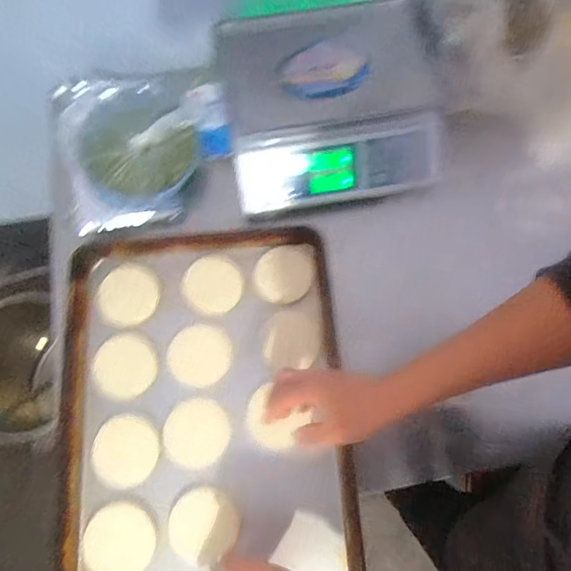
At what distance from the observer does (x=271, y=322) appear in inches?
25.93

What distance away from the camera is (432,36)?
68.2 cm

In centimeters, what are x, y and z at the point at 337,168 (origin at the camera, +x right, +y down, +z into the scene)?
(8.5, -19.0, 69.0)

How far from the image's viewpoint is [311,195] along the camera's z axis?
688 millimetres

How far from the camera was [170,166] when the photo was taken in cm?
69.9

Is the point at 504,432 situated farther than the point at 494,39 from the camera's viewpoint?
No

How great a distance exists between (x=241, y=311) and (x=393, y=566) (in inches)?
43.20

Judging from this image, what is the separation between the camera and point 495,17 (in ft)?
2.204

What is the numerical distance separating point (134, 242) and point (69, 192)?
132 mm

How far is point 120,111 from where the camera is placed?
728mm

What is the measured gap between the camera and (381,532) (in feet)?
4.334

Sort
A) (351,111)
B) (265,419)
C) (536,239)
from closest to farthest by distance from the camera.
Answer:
1. (265,419)
2. (351,111)
3. (536,239)

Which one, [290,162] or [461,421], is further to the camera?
[290,162]

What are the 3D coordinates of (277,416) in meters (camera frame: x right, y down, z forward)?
(-0.009, 0.155, 0.490)

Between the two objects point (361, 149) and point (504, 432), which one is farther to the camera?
point (361, 149)

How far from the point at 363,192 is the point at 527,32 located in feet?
1.219

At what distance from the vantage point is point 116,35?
0.827m

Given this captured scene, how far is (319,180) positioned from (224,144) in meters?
0.166

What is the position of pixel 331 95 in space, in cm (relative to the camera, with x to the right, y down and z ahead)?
(7.3, -30.0, 67.0)

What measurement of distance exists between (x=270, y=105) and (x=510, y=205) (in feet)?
1.462

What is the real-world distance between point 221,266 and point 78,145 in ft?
1.010

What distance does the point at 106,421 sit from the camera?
61.2 centimetres

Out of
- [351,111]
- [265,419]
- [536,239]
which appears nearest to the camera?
[265,419]
